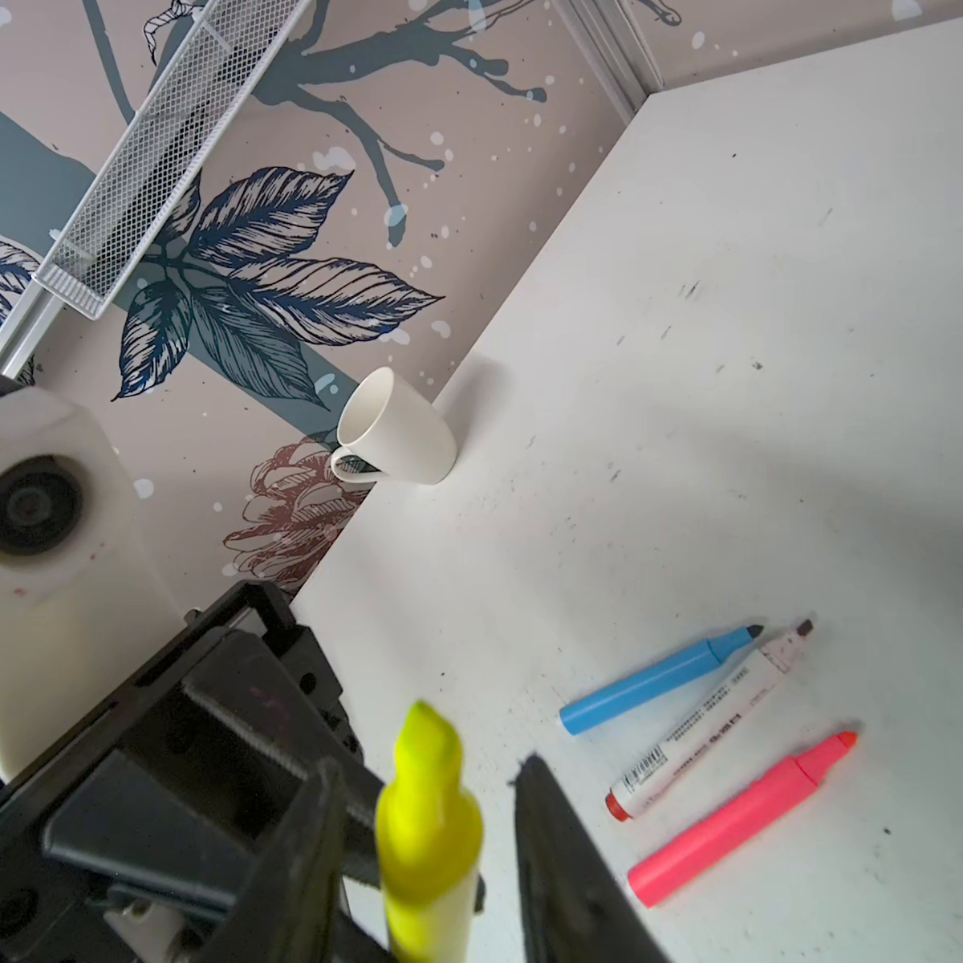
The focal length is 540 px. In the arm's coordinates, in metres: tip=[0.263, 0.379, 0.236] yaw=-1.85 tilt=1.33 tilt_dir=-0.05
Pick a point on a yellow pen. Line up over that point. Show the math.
Yellow pen: pixel (427, 810)
Going straight down, the gripper lands at: (814, 936)
Offset right in the picture: about 0.018 m (as if seen from straight overhead; perspective puts the point's pixel left of the landing spot)
Offset up in the picture: about -0.011 m (as if seen from straight overhead; perspective puts the point's pixel above the landing spot)
Picture right, in the arm's axes = (cos(yaw), sin(yaw)) = (cos(-1.85), sin(-1.85)) = (-0.276, -0.961)
Picture up, in the arm's axes = (-sin(yaw), cos(yaw)) = (0.961, -0.276)
Move = offset right * picture right + offset up * picture up = 0.018 * (-0.276, -0.961) + (-0.011) * (0.961, -0.276) = (-0.016, -0.014) m
New position = tip + move = (0.263, 0.379) + (-0.016, -0.014) = (0.247, 0.365) m
Length of the move = sqrt((-0.016)^2 + (-0.014)^2) = 0.021 m
Lined up already (within 0.02 m)? 0.021 >= 0.02, so no
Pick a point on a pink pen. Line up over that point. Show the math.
Pink pen: pixel (791, 780)
Going straight down, the gripper lands at: (814, 936)
Offset right in the picture: about 0.017 m (as if seen from straight overhead; perspective puts the point's pixel left of the landing spot)
Offset up in the picture: about 0.047 m
Picture right, in the arm's axes = (cos(yaw), sin(yaw)) = (cos(-1.85), sin(-1.85)) = (-0.276, -0.961)
Picture up, in the arm's axes = (-sin(yaw), cos(yaw)) = (0.961, -0.276)
Move = offset right * picture right + offset up * picture up = 0.017 * (-0.276, -0.961) + 0.047 * (0.961, -0.276) = (0.040, -0.029) m
New position = tip + move = (0.263, 0.379) + (0.040, -0.029) = (0.303, 0.350) m
Length of the move = sqrt(0.040^2 + (-0.029)^2) = 0.049 m
Lined up already (within 0.02 m)? 0.049 >= 0.02, so no
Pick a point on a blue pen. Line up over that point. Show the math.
Blue pen: pixel (684, 667)
Going straight down, the gripper lands at: (814, 936)
Offset right in the picture: about -0.012 m
Offset up in the picture: about 0.104 m
Picture right, in the arm's axes = (cos(yaw), sin(yaw)) = (cos(-1.85), sin(-1.85)) = (-0.276, -0.961)
Picture up, in the arm's axes = (-sin(yaw), cos(yaw)) = (0.961, -0.276)
Move = offset right * picture right + offset up * picture up = -0.012 * (-0.276, -0.961) + 0.104 * (0.961, -0.276) = (0.103, -0.017) m
New position = tip + move = (0.263, 0.379) + (0.103, -0.017) = (0.366, 0.362) m
Length of the move = sqrt(0.103^2 + (-0.017)^2) = 0.104 m
Lined up already (within 0.02 m)? 0.104 >= 0.02, so no
